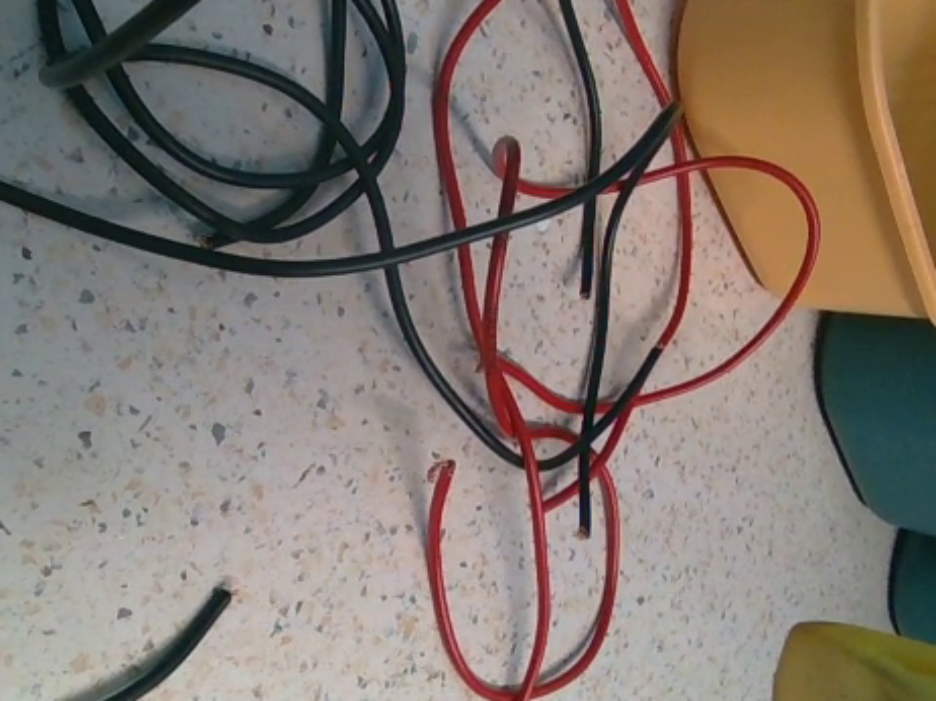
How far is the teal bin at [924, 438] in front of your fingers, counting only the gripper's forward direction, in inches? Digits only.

8.1

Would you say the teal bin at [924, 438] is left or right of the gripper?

right

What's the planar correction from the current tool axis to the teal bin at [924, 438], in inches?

right 8.6, then down 3.7

